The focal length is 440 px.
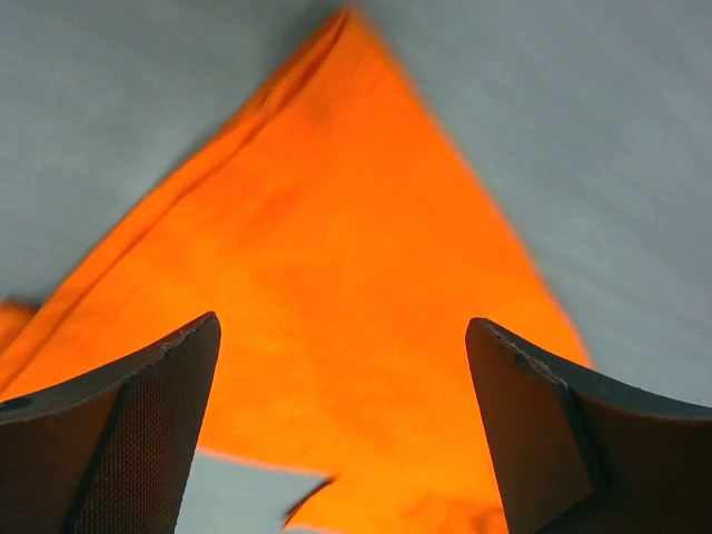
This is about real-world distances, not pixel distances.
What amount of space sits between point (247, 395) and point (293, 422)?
4.4cm

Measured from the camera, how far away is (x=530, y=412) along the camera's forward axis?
0.319 ft

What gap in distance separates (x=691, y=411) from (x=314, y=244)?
19.1 centimetres

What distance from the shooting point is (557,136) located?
0.234 metres

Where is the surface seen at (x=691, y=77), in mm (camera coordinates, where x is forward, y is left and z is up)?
(232, -180, 103)

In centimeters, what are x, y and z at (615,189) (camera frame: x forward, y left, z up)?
(26.2, -15.7, 4.8)

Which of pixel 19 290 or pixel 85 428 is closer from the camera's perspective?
pixel 85 428

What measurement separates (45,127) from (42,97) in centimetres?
1.2

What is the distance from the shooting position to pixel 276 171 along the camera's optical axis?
0.211 meters

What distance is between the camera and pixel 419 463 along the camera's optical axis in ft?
1.233

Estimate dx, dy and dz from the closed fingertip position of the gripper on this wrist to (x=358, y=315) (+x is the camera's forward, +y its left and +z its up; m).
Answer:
(0.122, -0.004, -0.010)

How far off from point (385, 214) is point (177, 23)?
0.128m

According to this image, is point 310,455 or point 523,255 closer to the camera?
point 523,255

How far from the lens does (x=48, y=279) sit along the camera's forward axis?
0.217 metres

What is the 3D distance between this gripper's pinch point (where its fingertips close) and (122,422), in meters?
0.079

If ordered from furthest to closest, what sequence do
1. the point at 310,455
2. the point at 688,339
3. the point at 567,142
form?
the point at 688,339 → the point at 310,455 → the point at 567,142

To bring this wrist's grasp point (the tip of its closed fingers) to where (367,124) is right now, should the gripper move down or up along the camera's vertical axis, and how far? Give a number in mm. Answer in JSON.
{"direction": "up", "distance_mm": 88}

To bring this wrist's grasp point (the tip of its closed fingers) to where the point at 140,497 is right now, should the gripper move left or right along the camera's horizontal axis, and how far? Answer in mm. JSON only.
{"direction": "left", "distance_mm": 42}

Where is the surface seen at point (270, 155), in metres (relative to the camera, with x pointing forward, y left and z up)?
(0.207, 0.041, 0.054)

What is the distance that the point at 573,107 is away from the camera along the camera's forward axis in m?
0.227

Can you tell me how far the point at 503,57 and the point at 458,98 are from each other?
0.027 meters

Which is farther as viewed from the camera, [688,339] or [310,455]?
[688,339]

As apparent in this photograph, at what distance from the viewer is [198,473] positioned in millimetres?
322

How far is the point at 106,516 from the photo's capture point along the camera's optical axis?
0.254ft

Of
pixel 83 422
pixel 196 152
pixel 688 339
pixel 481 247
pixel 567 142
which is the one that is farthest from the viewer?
pixel 688 339

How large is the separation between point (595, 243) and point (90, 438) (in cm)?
29.4

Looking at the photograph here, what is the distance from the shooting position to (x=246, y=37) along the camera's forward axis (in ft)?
0.587
